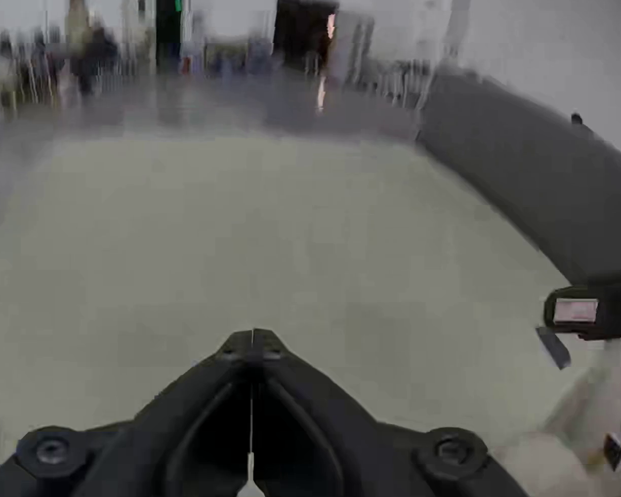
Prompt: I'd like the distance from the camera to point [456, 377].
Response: 56.1 cm

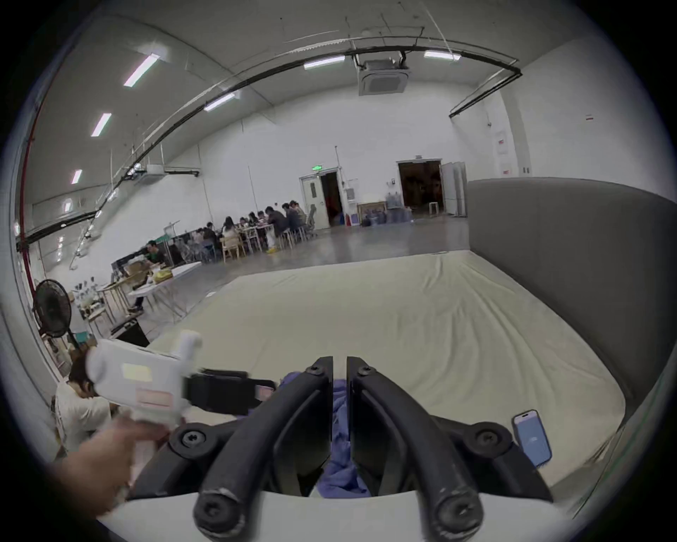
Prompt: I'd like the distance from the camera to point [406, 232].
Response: 472.8 cm

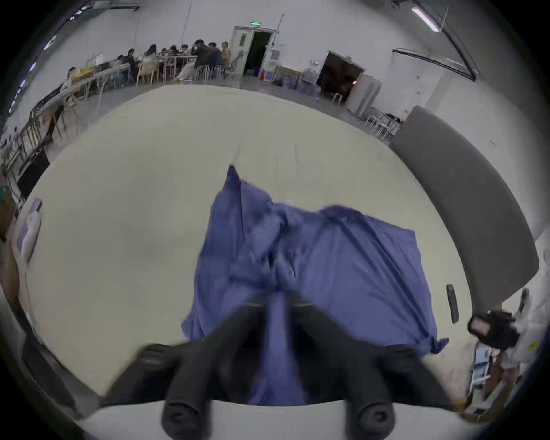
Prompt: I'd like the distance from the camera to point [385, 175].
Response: 62.4 cm

